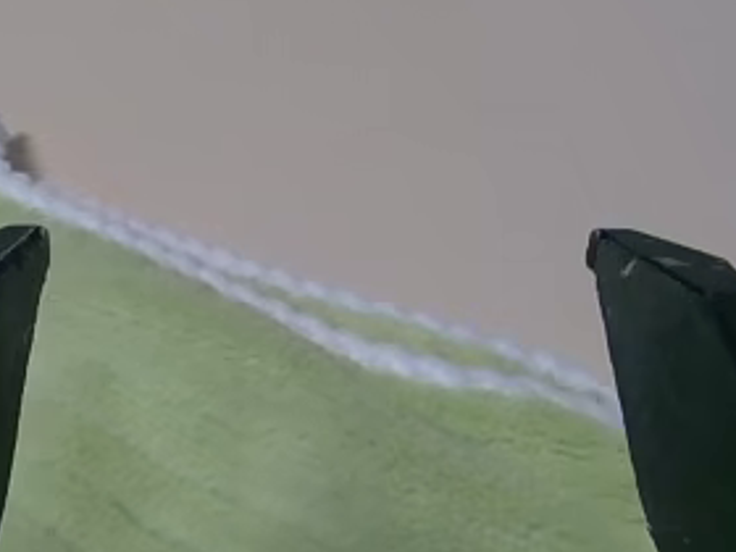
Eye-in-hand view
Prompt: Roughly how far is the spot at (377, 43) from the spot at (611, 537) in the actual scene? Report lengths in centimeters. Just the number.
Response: 18.2

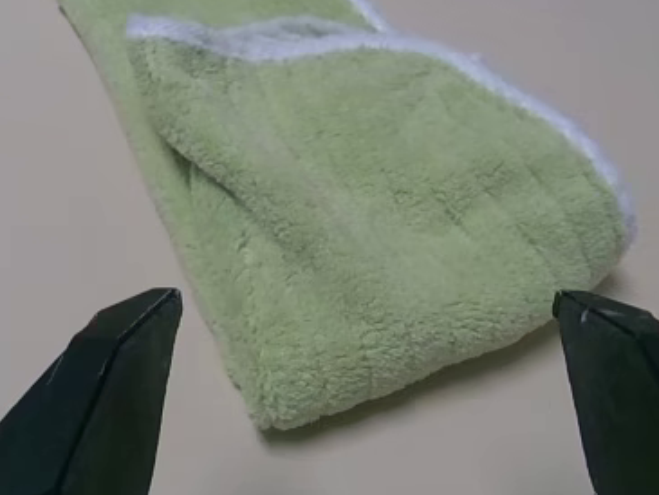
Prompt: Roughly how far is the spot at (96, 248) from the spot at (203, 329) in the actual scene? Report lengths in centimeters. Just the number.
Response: 4.8

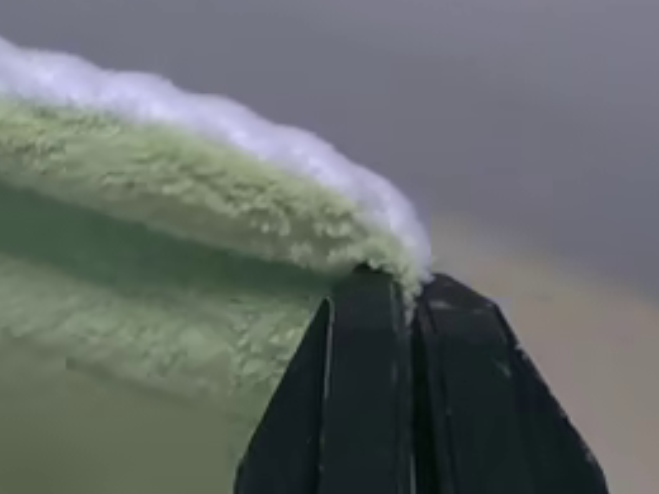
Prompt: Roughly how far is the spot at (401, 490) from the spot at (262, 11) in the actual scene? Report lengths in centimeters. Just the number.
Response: 101.1

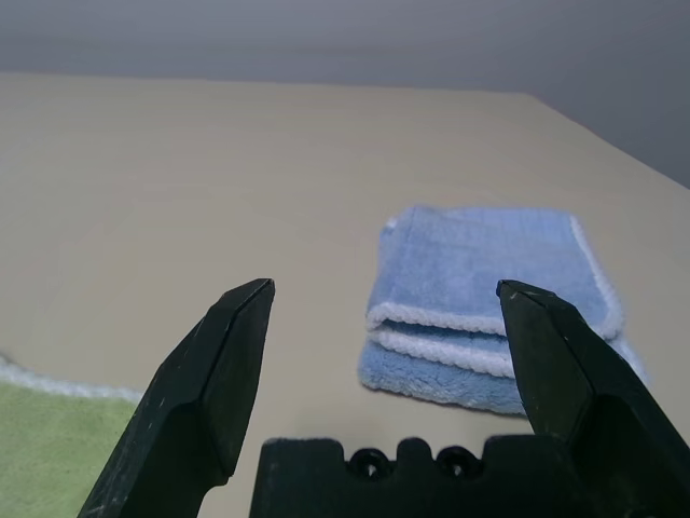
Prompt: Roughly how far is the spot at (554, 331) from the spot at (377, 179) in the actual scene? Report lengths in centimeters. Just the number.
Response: 40.9

